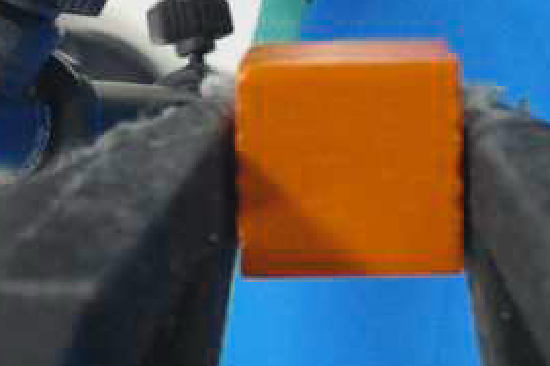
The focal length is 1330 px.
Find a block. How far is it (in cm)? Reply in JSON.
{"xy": [350, 125], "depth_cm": 13.2}
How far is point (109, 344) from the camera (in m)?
0.096
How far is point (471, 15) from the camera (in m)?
0.400
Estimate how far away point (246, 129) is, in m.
0.133
